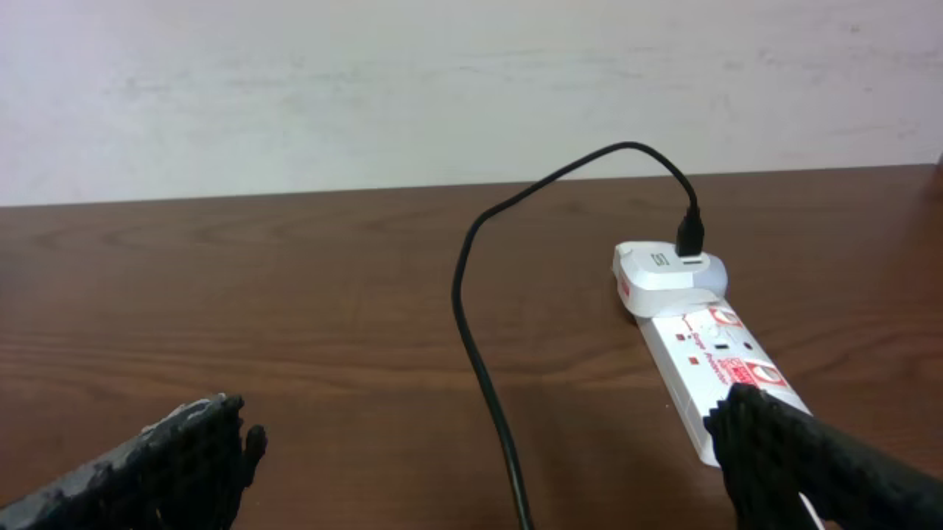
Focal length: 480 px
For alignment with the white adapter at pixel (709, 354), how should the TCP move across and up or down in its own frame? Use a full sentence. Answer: Aligning the claw with the white adapter at pixel (709, 354) in the tool frame takes 6.0 inches to the right and 4.2 inches down.
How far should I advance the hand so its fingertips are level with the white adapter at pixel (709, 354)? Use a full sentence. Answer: Counting only the direction the gripper points, the white adapter at pixel (709, 354) is ahead of the jaw tips by 7.1 inches.
